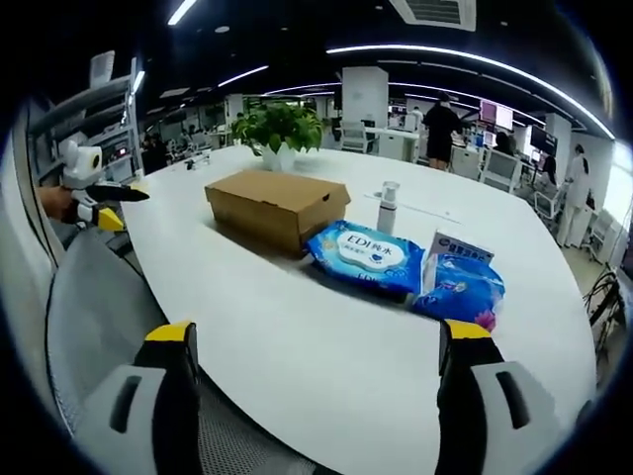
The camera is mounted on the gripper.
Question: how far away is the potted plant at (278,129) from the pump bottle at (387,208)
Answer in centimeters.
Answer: 56.8 centimetres

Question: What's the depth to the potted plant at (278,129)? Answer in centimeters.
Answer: 70.1 centimetres

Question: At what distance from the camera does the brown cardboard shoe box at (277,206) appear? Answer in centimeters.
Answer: 32.4 centimetres

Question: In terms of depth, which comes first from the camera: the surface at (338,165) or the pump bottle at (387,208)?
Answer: The pump bottle at (387,208)

